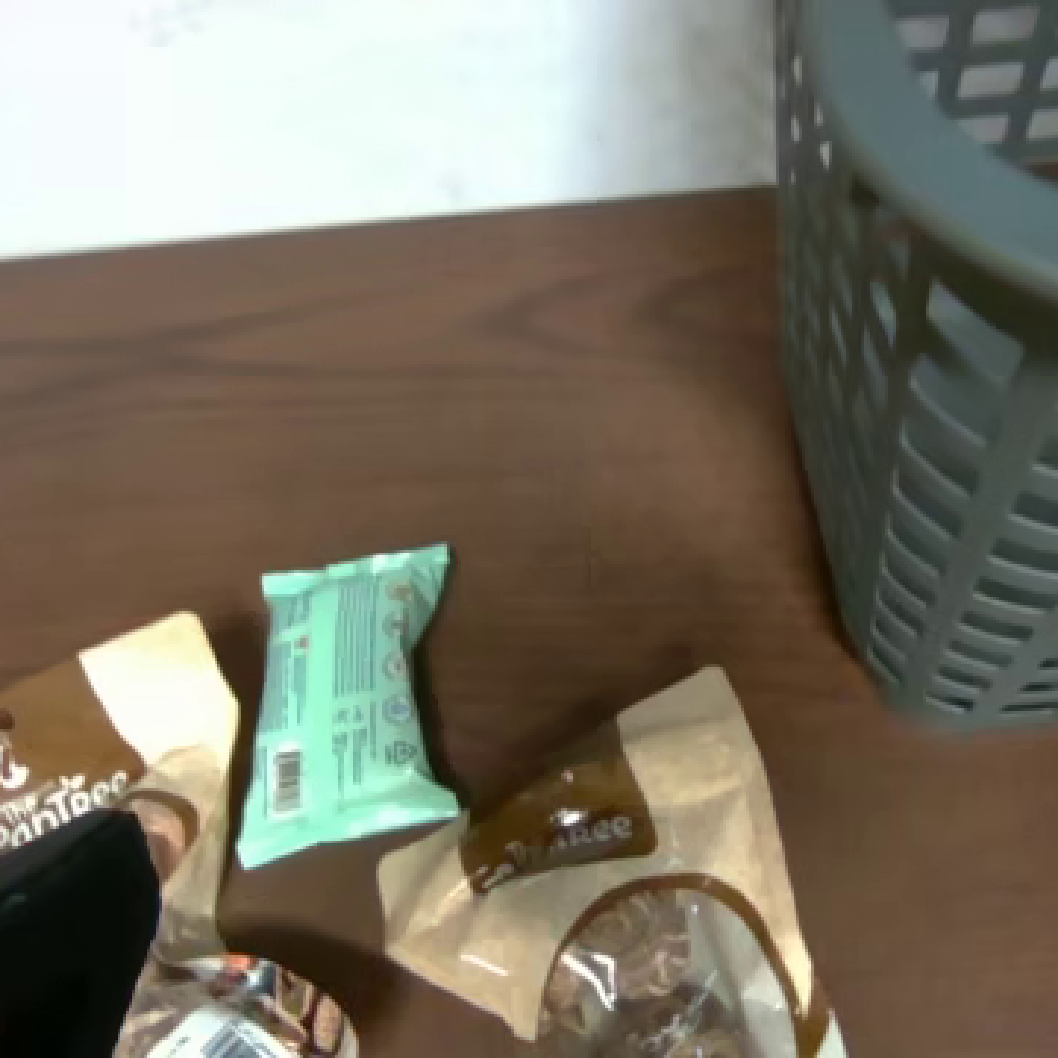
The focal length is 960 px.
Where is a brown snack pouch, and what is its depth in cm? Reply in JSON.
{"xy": [586, 906], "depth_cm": 31.7}
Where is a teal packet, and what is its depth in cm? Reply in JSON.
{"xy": [345, 783], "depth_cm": 36.2}
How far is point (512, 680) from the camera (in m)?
0.417
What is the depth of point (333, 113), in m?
0.539
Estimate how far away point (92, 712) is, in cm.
36.1
